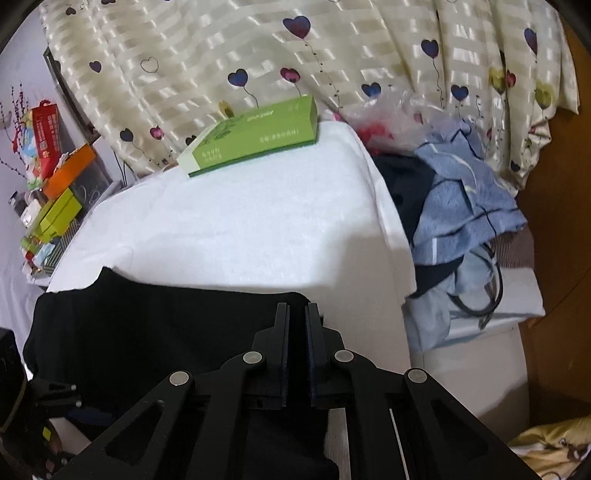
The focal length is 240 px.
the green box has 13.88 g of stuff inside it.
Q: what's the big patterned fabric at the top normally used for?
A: covering a window
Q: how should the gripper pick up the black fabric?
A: pinch a loose edge or fold and lift it slowly so it doesn't drag the white cloth along.
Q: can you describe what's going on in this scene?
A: a black gripper is reaching over a surface covered in white cloth, with a black piece of fabric spread on it and a green box at the far end. there's a pile of blue and dark clothes on the right and a cluster of colourful boxes and packets on the left. a cream curtain with heart balloons hangs at the back.
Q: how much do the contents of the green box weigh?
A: the contents of the green box weigh 13.88 g.
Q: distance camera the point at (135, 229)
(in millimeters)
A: 334 millimeters
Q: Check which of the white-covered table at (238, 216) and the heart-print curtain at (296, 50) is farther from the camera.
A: the heart-print curtain
